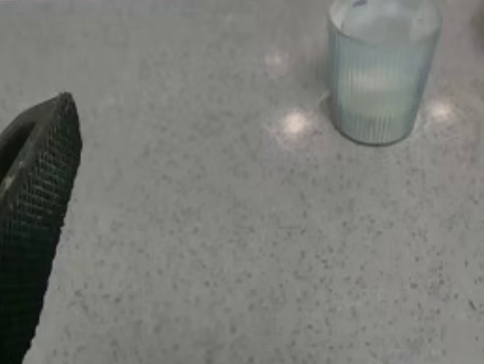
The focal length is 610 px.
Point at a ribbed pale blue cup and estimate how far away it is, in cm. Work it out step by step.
Location: (385, 17)
Opposite edges: (331, 63), (430, 63)
Span in the image = 430 - 331 = 99 px
Actual span ≈ 7.3 cm
Depth = focal length * actual span / span in the image = 610 * 7.3 / 99 = 45.0 cm
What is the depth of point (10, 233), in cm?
8.9
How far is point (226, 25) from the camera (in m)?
0.635
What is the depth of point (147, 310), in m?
0.406
